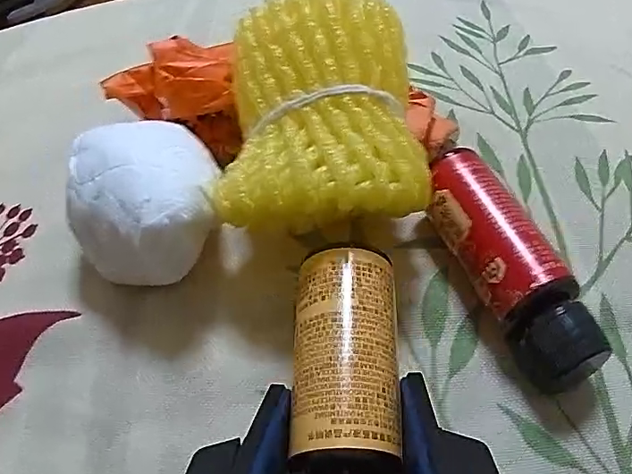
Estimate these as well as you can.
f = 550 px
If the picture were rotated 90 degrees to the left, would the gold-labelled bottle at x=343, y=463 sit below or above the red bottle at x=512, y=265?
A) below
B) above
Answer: A
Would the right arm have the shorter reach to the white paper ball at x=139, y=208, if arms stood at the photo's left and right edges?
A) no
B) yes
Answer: A
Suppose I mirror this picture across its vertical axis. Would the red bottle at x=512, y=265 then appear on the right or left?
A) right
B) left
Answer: B
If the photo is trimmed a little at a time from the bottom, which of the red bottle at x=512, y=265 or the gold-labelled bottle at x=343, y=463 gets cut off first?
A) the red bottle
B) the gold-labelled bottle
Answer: B
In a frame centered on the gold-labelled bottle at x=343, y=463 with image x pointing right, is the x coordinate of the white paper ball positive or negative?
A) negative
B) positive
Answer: A
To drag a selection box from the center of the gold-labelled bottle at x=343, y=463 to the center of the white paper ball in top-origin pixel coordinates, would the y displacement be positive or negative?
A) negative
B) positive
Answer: A
